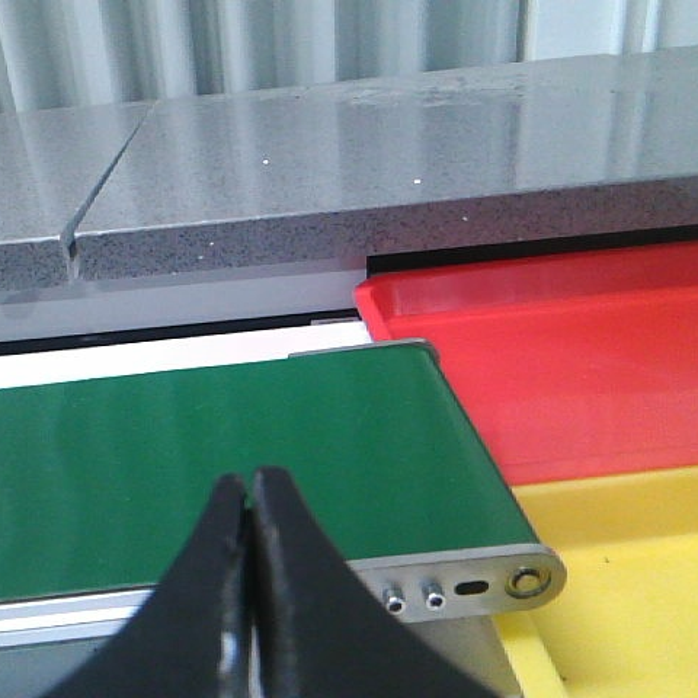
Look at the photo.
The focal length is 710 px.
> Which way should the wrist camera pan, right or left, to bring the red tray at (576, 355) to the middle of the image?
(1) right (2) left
(1) right
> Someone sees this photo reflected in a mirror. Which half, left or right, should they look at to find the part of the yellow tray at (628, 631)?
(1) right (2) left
(2) left
